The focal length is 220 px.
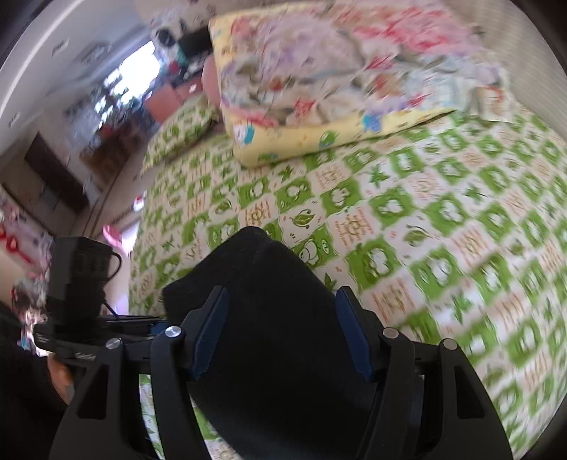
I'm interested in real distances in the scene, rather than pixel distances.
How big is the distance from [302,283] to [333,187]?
11.7cm

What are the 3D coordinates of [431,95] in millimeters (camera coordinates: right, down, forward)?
(186, -172, 182)

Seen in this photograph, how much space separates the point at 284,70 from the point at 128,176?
3285 mm

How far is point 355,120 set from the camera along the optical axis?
22.1cm

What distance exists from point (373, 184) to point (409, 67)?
15.9cm

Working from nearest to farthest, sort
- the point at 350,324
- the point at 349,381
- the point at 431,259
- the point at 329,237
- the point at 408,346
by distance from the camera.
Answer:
the point at 408,346, the point at 350,324, the point at 349,381, the point at 431,259, the point at 329,237

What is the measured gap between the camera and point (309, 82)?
212 millimetres

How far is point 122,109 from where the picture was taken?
106.07 inches

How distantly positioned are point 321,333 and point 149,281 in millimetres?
238

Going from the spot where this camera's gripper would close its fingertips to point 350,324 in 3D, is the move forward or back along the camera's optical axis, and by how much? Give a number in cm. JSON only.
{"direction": "back", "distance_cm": 4.7}

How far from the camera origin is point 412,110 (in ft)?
0.667

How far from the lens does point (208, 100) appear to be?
1.331 ft

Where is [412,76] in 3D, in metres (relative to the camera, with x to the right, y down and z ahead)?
(0.155, -0.186, 0.172)

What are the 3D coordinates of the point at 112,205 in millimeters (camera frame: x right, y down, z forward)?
(-2260, -380, 2260)

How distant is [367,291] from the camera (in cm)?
16.2

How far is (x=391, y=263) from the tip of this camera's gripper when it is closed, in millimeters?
99

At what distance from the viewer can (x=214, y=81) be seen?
0.397 m

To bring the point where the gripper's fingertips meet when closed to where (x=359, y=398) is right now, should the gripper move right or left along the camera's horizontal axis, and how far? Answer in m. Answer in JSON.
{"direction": "right", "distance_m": 0.048}

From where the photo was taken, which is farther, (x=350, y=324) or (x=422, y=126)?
(x=422, y=126)

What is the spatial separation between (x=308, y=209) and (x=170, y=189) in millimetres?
257

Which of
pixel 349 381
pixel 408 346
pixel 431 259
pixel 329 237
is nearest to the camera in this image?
pixel 408 346

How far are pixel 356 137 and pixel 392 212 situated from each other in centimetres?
10.5

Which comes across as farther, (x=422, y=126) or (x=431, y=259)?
(x=422, y=126)

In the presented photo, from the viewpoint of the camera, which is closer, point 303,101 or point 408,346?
point 408,346

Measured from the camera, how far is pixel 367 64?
7.14 inches

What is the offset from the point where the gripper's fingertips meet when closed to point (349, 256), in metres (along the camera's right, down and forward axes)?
(0.058, -0.017, 0.054)

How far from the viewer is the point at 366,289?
0.535 feet
